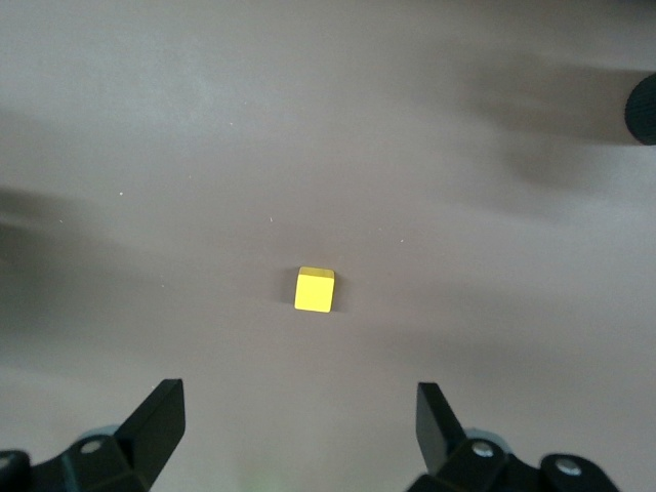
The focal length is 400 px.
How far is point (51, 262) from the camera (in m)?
0.596
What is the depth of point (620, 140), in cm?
54.0
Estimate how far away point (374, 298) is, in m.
0.593
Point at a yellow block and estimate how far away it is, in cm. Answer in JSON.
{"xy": [315, 286], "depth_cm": 53.7}
